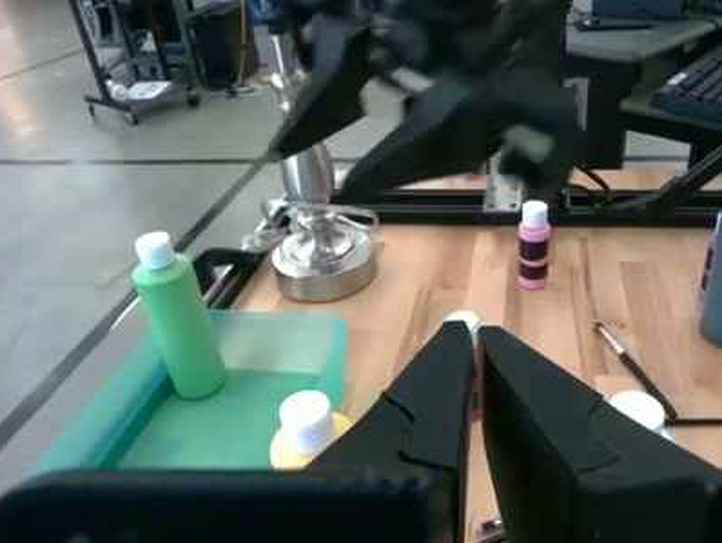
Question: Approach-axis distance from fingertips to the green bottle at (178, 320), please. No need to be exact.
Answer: 287 mm.

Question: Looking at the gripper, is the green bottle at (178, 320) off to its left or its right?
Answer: Left.

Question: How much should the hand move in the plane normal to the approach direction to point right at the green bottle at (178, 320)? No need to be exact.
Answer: Left 187 mm, then down 142 mm.

